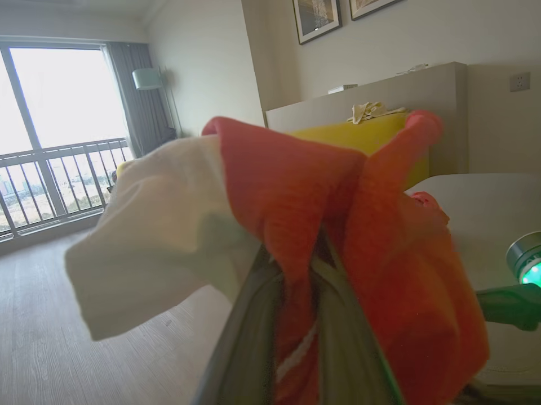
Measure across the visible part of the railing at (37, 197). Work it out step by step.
Real size ≈ 81.0 cm
Edge pixels: (30, 150), (42, 225)
Size in the image = √((42 − 30)² + (225 − 150)²) = 76 px
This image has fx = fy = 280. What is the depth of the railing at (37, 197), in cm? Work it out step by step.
Distance from the camera = focal length × real size ÷ size in the image = 280 × 81.0 ÷ 76 = 298.4 cm
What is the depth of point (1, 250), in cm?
254.9
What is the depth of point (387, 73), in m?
1.937
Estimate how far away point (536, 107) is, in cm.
141.5
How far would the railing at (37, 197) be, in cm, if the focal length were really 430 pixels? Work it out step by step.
Distance from the camera = focal length × real size ÷ size in the image = 430 × 81.0 ÷ 76 = 458.3 cm
